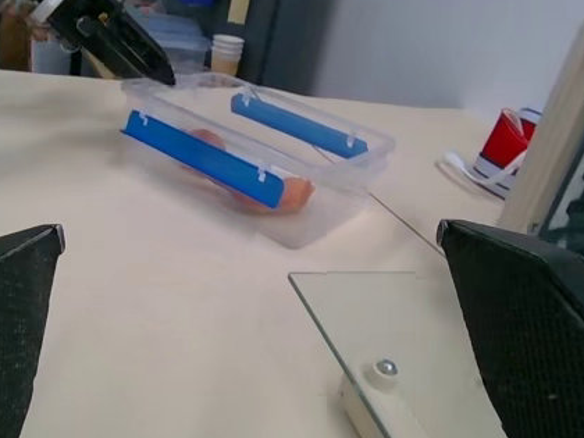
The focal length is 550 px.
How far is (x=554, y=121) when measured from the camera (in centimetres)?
32.8

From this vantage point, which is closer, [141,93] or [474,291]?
[474,291]

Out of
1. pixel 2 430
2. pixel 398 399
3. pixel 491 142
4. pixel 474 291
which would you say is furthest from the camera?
pixel 491 142

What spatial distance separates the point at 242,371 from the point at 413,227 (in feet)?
0.80

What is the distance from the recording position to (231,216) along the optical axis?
16.25 inches

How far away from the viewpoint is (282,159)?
36.7 cm

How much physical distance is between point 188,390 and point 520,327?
0.655ft

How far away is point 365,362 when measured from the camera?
29.1 cm

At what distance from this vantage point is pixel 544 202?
1.129 ft

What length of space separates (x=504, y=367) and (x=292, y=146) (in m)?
0.42

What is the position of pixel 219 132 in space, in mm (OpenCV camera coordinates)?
(-51, -60, 378)

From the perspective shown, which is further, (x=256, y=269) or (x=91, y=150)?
(x=91, y=150)

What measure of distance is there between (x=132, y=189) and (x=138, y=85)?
8.4 cm

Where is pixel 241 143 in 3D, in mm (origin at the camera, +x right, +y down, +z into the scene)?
(-35, -51, 372)

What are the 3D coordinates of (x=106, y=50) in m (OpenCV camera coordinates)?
(-0.149, -0.135, 0.421)

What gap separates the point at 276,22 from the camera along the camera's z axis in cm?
109.3

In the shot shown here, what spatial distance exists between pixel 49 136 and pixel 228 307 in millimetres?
257

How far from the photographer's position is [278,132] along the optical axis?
49.3 centimetres

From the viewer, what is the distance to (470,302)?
3.77 inches

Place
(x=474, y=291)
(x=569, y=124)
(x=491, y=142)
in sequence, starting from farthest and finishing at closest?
(x=491, y=142) > (x=569, y=124) > (x=474, y=291)

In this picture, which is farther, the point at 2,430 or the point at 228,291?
the point at 228,291

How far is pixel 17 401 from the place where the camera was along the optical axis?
0.247ft
